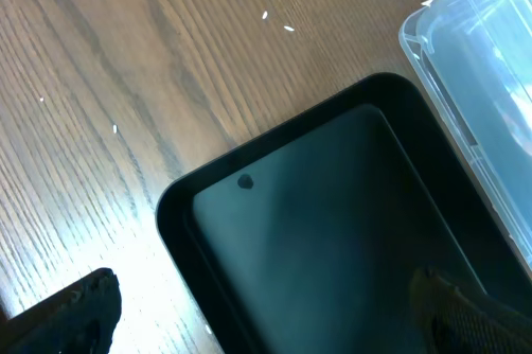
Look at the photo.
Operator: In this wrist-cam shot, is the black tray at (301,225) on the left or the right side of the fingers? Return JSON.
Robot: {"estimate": "right"}
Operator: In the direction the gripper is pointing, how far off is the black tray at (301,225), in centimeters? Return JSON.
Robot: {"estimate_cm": 13.6}
